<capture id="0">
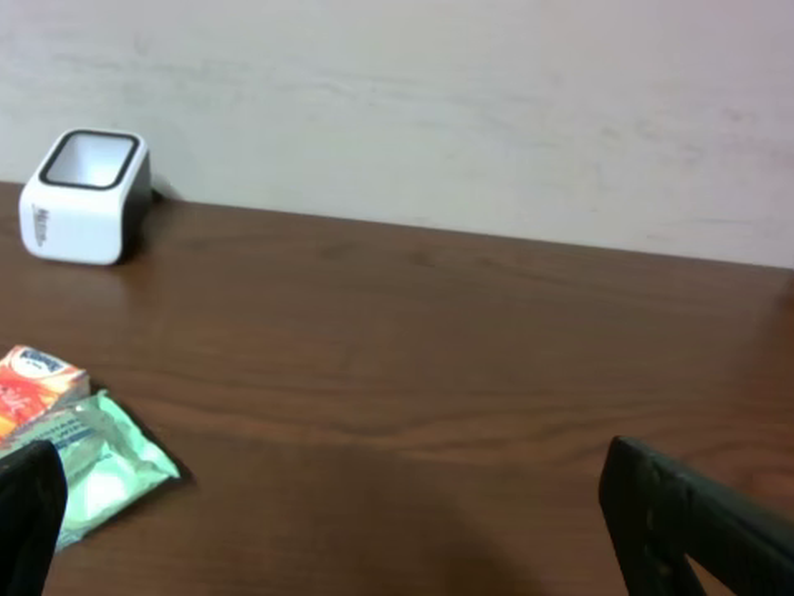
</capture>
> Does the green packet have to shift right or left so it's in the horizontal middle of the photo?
right
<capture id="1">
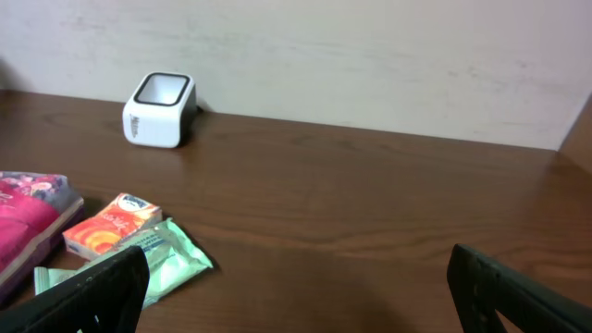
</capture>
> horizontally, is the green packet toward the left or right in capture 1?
left
